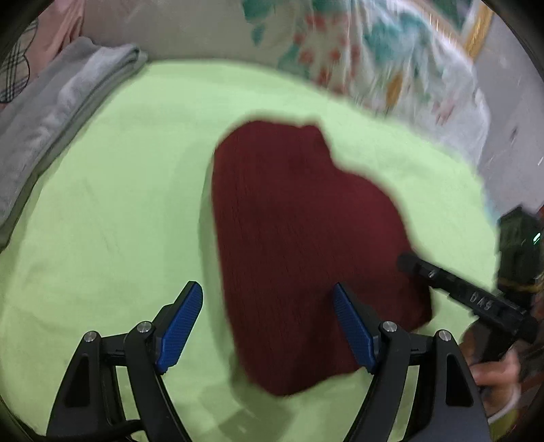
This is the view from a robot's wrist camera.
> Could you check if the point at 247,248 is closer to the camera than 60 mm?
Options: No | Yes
No
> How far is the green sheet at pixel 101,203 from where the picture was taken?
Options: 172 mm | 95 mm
172 mm
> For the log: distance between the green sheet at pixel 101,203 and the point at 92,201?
14 mm
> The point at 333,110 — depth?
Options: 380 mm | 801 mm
380 mm
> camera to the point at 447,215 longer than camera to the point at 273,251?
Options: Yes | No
Yes
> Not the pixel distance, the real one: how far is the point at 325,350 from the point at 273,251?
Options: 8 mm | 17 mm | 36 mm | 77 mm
77 mm
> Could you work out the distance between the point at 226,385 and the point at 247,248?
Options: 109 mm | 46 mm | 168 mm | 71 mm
109 mm
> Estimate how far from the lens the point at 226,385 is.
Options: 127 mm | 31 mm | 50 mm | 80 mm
127 mm
